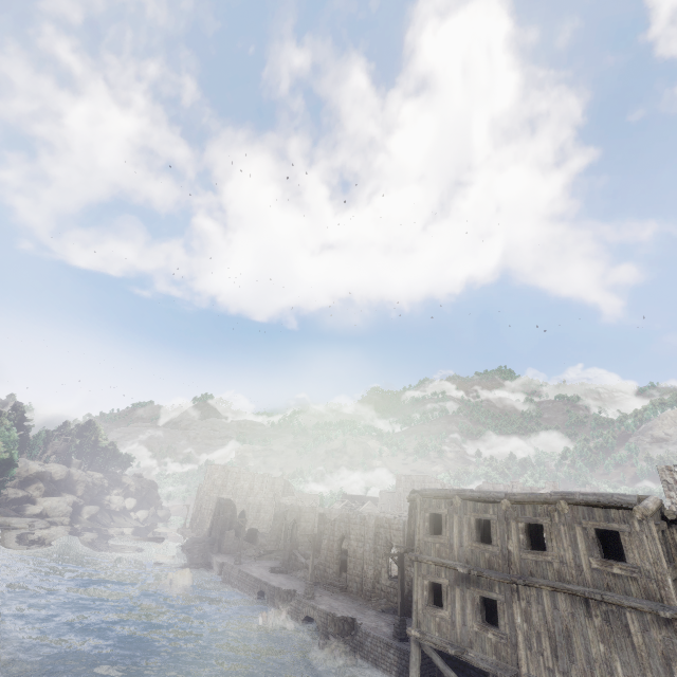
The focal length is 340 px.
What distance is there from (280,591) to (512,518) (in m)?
26.4

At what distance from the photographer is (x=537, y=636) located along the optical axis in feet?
38.4

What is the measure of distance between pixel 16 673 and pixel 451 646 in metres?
22.7

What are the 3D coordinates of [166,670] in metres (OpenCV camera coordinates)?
(-10.15, 19.58, 19.98)

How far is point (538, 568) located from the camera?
1246 cm

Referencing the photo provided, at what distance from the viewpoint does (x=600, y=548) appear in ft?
37.7

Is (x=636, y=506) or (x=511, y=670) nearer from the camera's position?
(x=636, y=506)

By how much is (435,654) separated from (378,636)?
9.69m

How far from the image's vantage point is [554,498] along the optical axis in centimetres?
1281

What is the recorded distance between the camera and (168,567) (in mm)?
44750

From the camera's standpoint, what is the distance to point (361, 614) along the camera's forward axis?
25984 mm

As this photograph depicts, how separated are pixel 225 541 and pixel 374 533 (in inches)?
1118

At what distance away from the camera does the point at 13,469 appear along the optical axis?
203ft

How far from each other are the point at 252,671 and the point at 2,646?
1503 cm

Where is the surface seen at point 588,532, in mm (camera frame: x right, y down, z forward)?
(8667, 6724, 11727)

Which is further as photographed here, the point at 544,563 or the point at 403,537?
the point at 403,537

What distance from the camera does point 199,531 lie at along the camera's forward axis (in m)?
64.1

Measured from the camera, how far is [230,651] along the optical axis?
22797mm

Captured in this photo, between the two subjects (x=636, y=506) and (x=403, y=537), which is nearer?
(x=636, y=506)

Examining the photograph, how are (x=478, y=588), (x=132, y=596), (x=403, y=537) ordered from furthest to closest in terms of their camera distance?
1. (x=132, y=596)
2. (x=403, y=537)
3. (x=478, y=588)

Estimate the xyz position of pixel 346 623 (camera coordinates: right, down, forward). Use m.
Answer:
(0.59, 21.15, 25.11)

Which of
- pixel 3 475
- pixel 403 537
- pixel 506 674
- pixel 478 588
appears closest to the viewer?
pixel 506 674

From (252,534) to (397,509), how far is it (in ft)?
78.2
